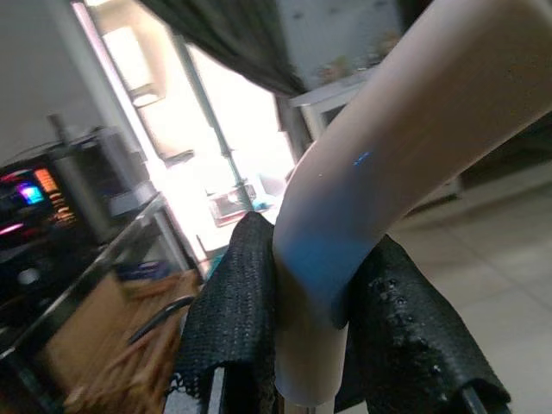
Q1. Figure out the depth difference between pixel (311, 384) and the closer pixel (392, 148)
(Unit: millimetres)
A1. 34 millimetres.

Q2. In terms of depth, which comes first from the camera: pixel (47, 374) or pixel (358, 189)?
A2. Pixel (358, 189).

Q3. Which has the larger distance to the camera, pixel (37, 365) or pixel (392, 92)?
A3. Pixel (37, 365).

Q4. does pixel (338, 164) sit further than 40 millimetres away from the lens
A4. Yep.

